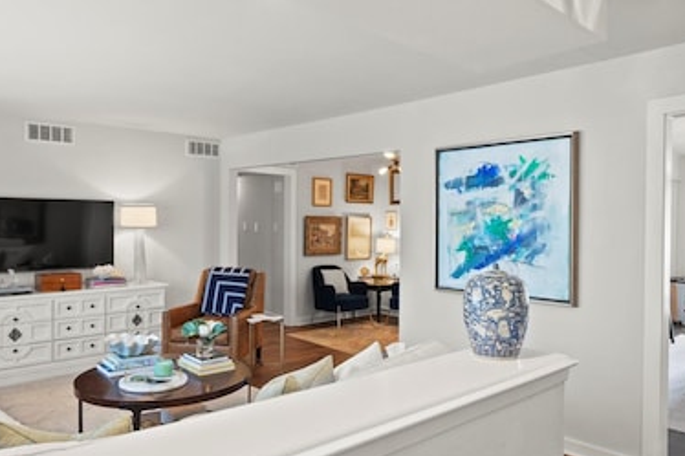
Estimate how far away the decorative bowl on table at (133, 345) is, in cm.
352.1
